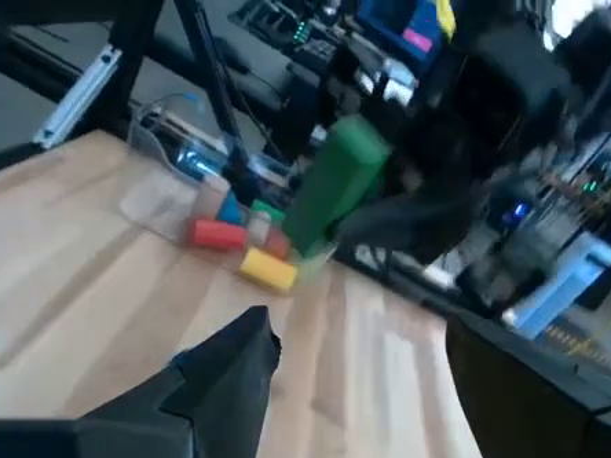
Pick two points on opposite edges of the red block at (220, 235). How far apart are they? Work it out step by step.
Physical size ~ 5.9 cm
Edge pixels: (192, 231), (245, 239)
Apparent size = sqrt((245 - 192)**2 + (239 - 231)**2) = 54 px
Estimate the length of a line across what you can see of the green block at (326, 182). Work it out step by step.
Physical size ~ 2.6 cm
Edge pixels: (307, 172), (359, 201)
Apparent size = sqrt((359 - 307)**2 + (201 - 172)**2) = 60 px
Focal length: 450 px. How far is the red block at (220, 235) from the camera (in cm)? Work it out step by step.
Depth = focal length * physical size / apparent size = 450 * 5.9 / 54 = 49.2 cm
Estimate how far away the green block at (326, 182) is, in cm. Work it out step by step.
Depth = focal length * physical size / apparent size = 450 * 2.6 / 60 = 19.5 cm
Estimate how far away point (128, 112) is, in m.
0.603
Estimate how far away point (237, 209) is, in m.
0.528
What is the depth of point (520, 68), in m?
0.226
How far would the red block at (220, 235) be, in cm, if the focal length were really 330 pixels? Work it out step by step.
Depth = focal length * physical size / apparent size = 330 * 5.9 / 54 = 36.1 cm
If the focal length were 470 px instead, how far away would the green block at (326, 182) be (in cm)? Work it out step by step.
Depth = focal length * physical size / apparent size = 470 * 2.6 / 60 = 20.4 cm
